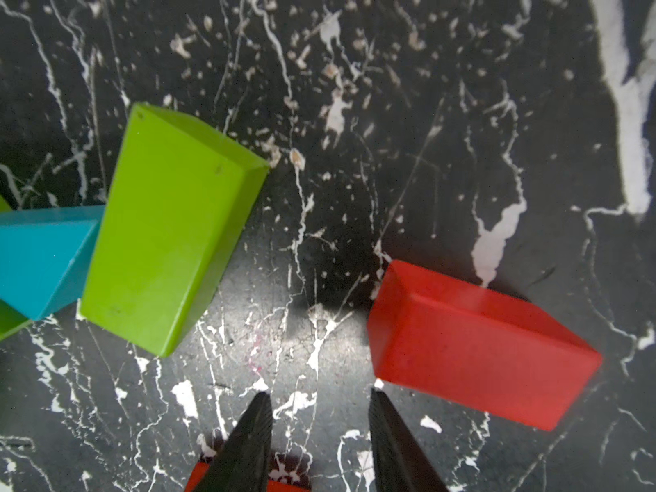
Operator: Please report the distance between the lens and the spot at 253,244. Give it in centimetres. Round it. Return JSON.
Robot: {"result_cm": 10}
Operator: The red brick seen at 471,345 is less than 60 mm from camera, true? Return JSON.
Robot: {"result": false}
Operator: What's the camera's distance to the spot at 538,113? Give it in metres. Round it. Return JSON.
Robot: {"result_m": 0.09}
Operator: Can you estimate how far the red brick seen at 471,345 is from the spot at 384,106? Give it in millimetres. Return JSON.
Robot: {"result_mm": 72}
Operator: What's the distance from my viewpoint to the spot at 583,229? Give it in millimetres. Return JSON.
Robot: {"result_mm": 96}
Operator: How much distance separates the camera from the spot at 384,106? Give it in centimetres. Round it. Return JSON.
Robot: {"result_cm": 9}
